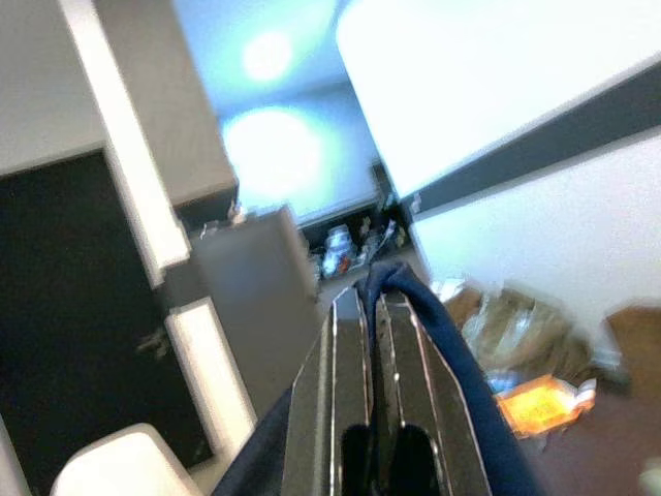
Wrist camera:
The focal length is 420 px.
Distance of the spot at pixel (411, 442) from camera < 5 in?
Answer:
yes
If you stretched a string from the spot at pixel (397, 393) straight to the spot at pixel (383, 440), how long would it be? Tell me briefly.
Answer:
approx 0.3 in
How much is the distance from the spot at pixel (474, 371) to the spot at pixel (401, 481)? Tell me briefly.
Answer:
That's roughly 1.3 in.
